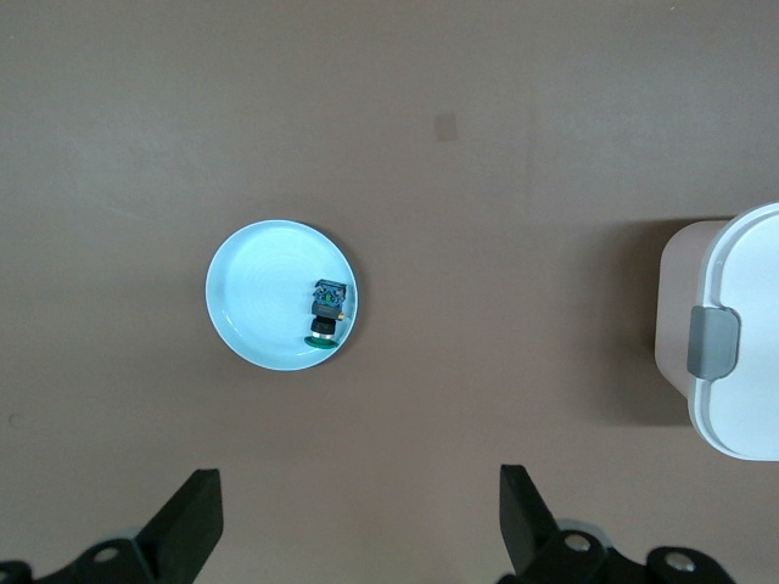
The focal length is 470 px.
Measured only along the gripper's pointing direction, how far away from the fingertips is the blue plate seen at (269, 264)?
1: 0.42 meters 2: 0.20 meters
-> 1
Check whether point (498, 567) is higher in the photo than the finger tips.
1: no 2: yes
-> 1
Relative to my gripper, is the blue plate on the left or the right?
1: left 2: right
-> 1
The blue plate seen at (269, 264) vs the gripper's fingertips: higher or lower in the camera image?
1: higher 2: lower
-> 1
